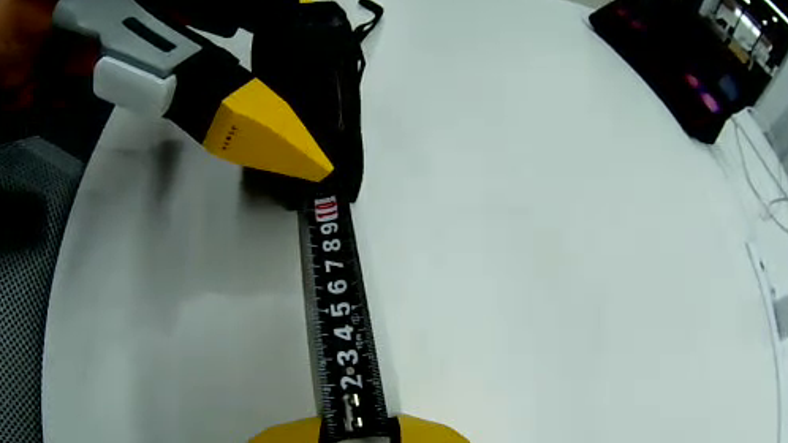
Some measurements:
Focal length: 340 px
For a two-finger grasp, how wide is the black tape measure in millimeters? 22mm
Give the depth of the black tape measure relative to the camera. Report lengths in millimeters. 117mm
